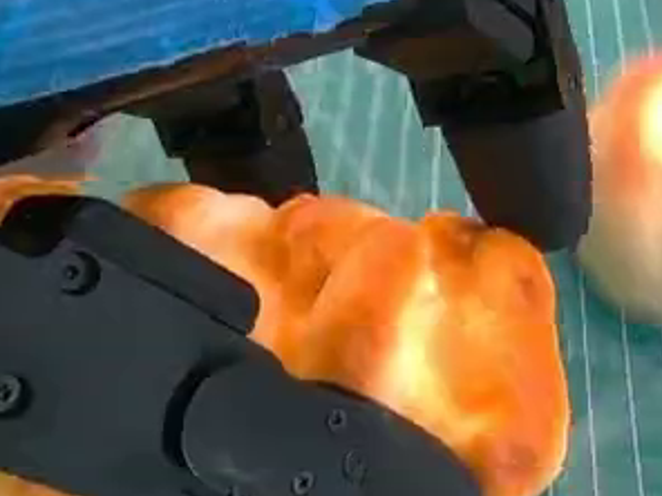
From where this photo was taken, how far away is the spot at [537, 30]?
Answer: ~12.2 centimetres
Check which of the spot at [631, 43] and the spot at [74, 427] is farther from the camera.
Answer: The spot at [631, 43]
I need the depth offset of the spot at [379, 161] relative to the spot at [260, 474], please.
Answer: ~15.7 centimetres
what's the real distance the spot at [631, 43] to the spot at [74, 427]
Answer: ~24.8 centimetres
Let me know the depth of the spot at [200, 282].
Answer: ~9.6 centimetres
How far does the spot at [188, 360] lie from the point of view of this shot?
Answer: ~9.2 centimetres
